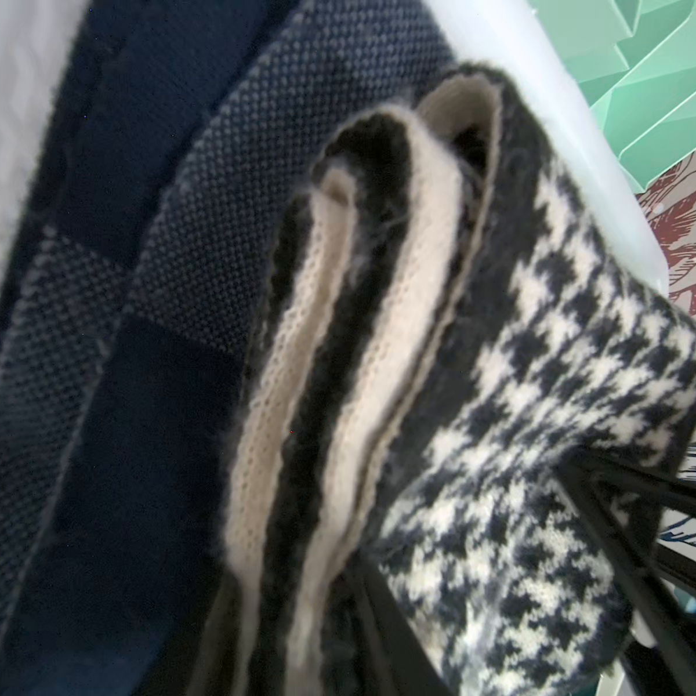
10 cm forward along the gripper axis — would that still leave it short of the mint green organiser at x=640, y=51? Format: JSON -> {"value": true}
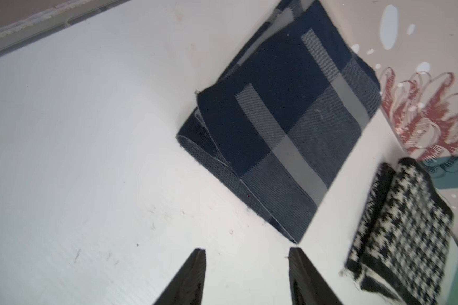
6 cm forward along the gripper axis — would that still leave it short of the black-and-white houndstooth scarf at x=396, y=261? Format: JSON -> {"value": true}
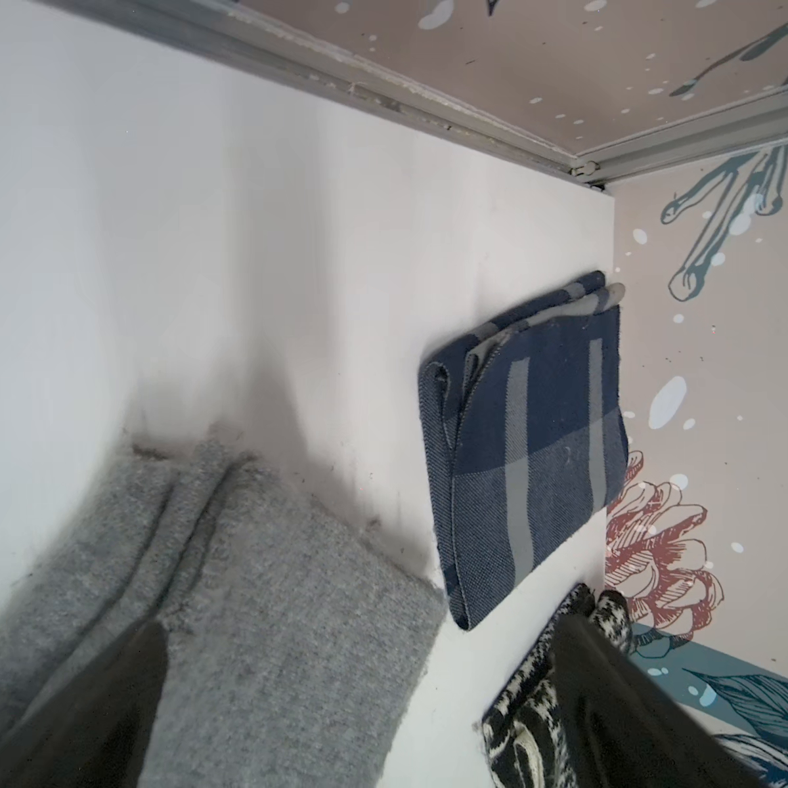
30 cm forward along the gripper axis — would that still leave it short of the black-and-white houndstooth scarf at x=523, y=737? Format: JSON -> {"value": false}
